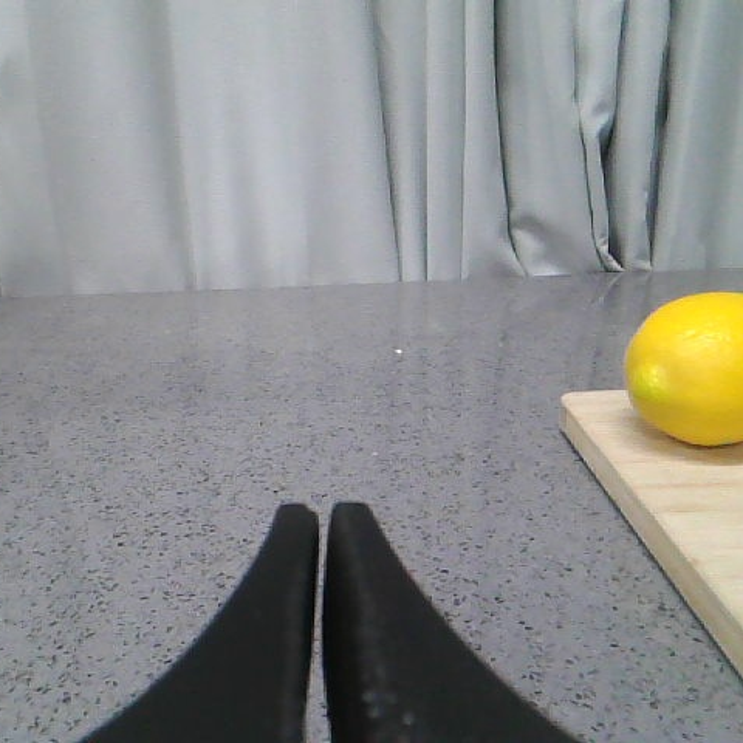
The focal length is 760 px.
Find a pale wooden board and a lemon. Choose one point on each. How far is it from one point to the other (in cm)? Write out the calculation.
Pale wooden board: pixel (700, 506), depth ≈ 28.6 cm
Lemon: pixel (720, 362), depth ≈ 30.2 cm
Offset in the image plane ≈ 5.5 cm
Depth offset = 30.2 - 28.6 = 1.6 cm
Total distance = sqrt(offset in the image plane^2 + depth offset^2) = sqrt(5.5^2 + 1.6^2) = 5.7 cm
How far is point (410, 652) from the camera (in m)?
0.073
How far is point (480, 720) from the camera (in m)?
0.063
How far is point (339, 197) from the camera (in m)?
0.695
